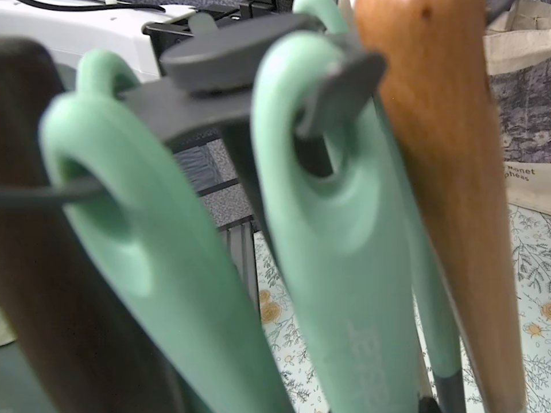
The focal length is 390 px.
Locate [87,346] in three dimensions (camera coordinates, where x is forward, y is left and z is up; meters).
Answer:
(0.082, 0.032, -0.024)

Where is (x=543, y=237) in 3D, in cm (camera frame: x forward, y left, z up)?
(51.0, -40.8, -4.5)

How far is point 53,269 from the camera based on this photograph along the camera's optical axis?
76mm

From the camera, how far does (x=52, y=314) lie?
78 millimetres

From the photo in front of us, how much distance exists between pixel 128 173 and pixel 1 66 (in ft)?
0.080

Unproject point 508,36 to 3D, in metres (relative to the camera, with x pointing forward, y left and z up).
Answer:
(0.442, -0.302, 0.208)

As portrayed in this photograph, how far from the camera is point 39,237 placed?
74 mm

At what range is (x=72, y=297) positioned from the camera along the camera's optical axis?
0.258 ft

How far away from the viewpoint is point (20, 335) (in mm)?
81

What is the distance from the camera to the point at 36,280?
76 mm

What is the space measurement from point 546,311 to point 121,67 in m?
0.517

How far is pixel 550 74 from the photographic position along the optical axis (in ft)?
1.518

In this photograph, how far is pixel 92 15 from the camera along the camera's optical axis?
33.5cm

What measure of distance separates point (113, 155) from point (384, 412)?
6.3 centimetres

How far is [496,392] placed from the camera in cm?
10.1
